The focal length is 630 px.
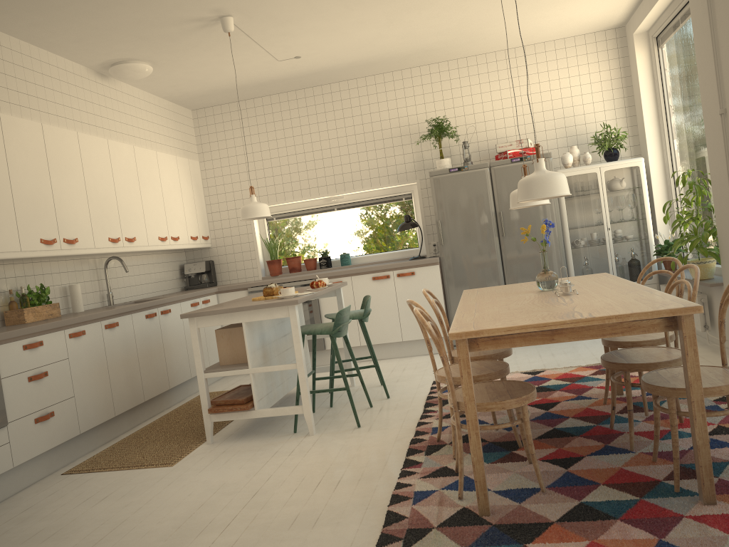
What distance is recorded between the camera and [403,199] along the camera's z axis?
6.80m

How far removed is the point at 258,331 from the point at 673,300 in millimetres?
2635

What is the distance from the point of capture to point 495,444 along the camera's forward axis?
3300 mm

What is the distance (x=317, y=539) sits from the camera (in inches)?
98.9

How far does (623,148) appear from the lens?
5884 mm

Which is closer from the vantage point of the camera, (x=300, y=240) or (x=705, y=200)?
(x=705, y=200)

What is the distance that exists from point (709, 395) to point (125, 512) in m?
2.67

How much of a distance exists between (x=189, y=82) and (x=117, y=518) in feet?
13.7

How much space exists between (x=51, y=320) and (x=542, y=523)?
3.34m

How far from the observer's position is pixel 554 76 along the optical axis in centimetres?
627

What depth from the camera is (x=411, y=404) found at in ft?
14.4

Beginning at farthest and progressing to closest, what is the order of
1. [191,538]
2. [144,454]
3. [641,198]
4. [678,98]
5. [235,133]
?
[235,133], [641,198], [678,98], [144,454], [191,538]

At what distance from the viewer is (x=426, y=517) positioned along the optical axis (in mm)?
2530

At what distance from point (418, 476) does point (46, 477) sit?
2.39 metres

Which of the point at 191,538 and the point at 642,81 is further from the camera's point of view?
the point at 642,81

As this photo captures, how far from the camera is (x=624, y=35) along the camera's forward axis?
6.13 meters

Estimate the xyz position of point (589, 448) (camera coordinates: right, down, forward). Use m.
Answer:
(1.09, 0.87, 3.06)

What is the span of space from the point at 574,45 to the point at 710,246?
7.92 ft

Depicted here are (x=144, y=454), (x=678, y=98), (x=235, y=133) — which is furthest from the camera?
(x=235, y=133)

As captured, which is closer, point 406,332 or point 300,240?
point 406,332

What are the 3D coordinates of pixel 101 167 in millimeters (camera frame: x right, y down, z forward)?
(-2152, -827, 5165)

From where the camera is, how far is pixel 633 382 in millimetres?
4135

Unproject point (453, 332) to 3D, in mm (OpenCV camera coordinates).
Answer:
(339, 241, 2396)
